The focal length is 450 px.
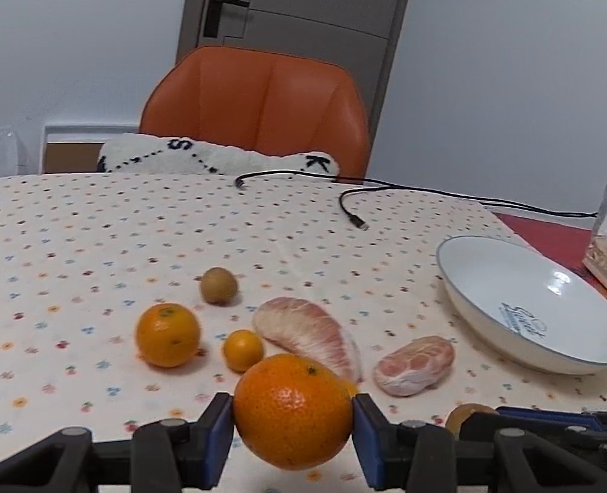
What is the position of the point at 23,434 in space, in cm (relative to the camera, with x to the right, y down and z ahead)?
(-14.3, 9.2, 18.2)

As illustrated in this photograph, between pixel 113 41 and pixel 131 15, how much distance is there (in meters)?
0.117

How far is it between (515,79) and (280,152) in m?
0.790

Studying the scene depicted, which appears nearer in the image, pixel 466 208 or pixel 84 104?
pixel 466 208

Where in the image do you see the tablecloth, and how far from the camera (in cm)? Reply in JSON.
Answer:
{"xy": [28, 256], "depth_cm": 32.8}

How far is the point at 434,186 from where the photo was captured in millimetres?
1568

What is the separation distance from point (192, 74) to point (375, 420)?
3.069ft

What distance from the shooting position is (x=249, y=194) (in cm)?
54.0

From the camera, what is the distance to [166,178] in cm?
54.0

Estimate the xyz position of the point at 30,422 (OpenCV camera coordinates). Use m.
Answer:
(-0.142, 0.088, 0.190)

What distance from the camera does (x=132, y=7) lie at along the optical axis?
141.5cm

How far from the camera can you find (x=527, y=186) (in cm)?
117.1

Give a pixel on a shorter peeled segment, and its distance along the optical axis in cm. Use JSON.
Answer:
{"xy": [415, 365], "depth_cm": 27.0}

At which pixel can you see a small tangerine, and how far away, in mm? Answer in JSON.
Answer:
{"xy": [243, 350], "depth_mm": 256}

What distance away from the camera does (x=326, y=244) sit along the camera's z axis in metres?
0.454

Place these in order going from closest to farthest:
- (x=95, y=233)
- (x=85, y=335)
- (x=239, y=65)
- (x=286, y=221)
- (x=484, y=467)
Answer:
(x=484, y=467), (x=85, y=335), (x=95, y=233), (x=286, y=221), (x=239, y=65)

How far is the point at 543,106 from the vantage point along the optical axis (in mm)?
1106

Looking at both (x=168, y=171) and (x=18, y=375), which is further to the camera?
(x=168, y=171)

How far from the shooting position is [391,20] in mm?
1746

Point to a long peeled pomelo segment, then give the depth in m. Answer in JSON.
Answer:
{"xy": [309, 333], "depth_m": 0.286}

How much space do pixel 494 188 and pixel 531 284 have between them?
95.3 centimetres
